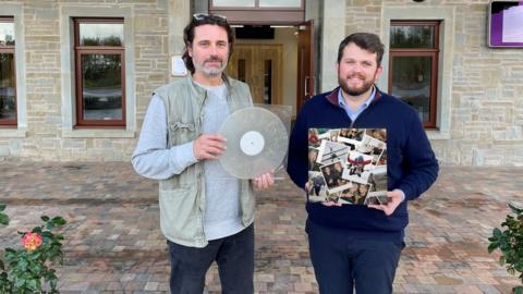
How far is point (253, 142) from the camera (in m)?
2.113
